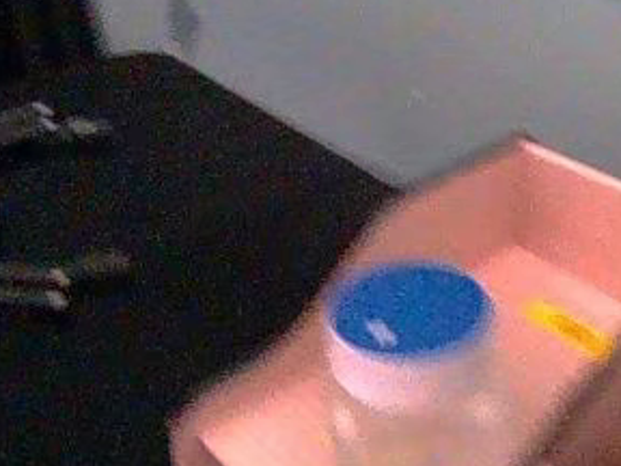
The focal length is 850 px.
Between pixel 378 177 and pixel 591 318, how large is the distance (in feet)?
1.042

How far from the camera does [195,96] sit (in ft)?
2.605

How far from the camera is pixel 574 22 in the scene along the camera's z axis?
0.426 m

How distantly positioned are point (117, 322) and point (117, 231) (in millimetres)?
104

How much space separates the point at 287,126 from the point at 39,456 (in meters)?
0.368

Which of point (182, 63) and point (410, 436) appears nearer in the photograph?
point (410, 436)

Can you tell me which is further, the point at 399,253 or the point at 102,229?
the point at 102,229

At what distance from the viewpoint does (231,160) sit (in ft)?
2.243

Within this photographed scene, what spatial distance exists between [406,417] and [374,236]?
93mm

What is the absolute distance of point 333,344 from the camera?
0.840ft

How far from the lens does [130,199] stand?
2.119 feet

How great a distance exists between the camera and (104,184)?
669 millimetres

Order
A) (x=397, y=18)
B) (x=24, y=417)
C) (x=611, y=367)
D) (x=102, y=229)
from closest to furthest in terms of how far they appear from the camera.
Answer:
(x=611, y=367)
(x=24, y=417)
(x=397, y=18)
(x=102, y=229)

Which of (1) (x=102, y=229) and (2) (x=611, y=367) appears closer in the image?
(2) (x=611, y=367)

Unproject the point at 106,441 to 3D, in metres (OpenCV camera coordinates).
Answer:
(-0.100, 0.104, 0.439)

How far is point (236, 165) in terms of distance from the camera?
2.219 feet

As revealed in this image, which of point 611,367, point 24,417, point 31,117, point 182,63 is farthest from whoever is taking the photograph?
point 182,63

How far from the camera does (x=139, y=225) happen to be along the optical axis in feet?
2.017

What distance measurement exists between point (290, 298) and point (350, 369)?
0.274 metres

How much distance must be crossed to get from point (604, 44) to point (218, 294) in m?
0.271

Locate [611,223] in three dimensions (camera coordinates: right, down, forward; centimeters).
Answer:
(12.4, -0.4, 33.8)

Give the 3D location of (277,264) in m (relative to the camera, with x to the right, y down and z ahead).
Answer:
(-0.020, 0.020, 0.556)

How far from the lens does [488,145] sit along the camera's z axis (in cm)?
52.3
